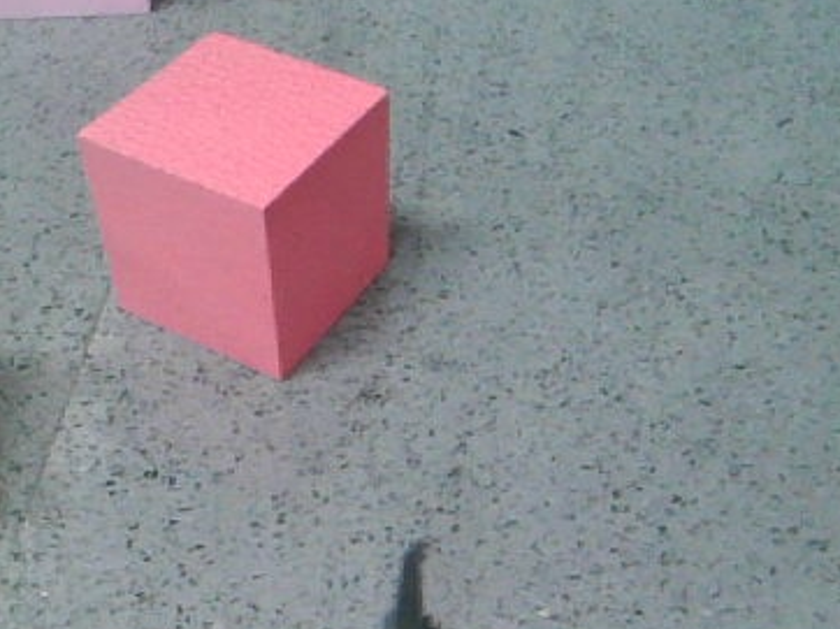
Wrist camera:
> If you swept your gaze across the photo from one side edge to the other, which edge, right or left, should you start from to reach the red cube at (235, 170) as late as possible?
Right
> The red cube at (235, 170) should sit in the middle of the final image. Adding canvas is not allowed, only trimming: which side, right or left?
Right
